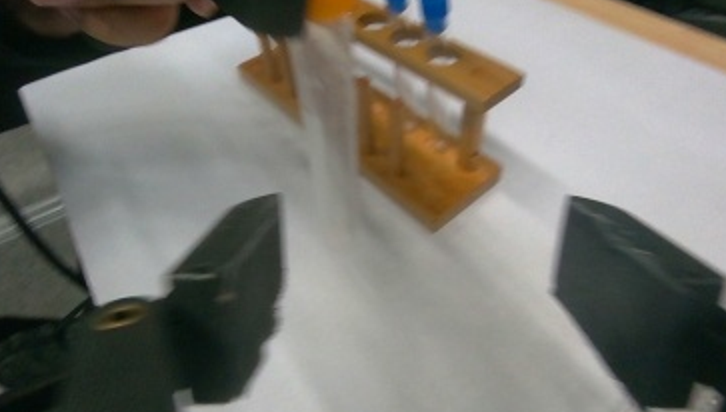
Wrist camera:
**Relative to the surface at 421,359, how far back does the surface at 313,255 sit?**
~0.046 m.

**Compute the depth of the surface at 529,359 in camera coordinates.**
~0.220 m.

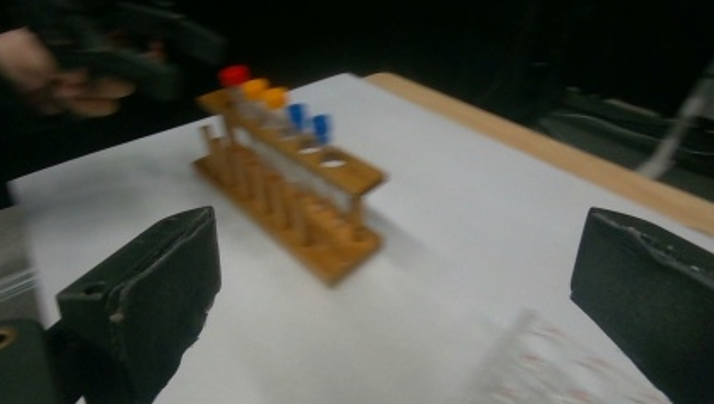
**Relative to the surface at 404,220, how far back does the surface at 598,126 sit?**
~1.369 m.

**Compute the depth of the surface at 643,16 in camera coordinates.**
~1.649 m.

